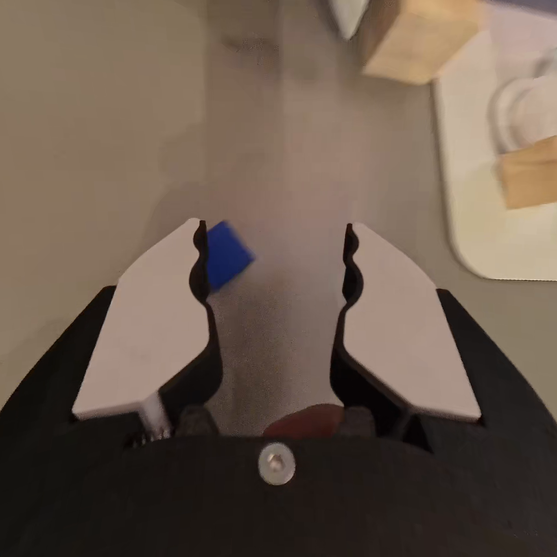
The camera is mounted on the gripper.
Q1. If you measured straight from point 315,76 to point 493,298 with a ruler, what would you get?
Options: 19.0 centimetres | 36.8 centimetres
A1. 19.0 centimetres

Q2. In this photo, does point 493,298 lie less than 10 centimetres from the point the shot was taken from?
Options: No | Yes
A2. No

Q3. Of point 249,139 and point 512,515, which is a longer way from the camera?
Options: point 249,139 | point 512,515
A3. point 249,139

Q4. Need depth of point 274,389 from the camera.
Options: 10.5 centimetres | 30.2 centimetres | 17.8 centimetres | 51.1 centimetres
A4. 17.8 centimetres

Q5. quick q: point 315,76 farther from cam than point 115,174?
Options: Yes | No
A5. Yes

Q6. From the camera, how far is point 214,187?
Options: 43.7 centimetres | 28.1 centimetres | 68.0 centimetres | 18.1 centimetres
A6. 18.1 centimetres

